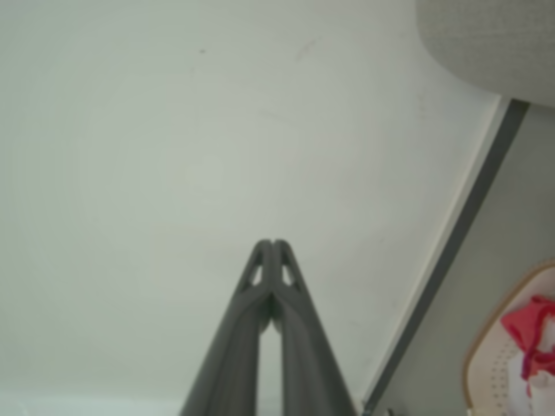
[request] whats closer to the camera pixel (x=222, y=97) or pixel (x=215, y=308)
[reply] Pixel (x=222, y=97).
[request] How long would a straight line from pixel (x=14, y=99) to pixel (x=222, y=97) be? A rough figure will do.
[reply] 351 mm.
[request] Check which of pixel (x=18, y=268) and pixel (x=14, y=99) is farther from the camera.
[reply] Pixel (x=18, y=268).
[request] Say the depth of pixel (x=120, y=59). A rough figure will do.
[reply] 454 mm.
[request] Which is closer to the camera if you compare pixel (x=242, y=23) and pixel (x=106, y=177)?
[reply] Pixel (x=242, y=23).
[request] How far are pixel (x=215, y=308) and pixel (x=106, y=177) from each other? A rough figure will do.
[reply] 397 mm.
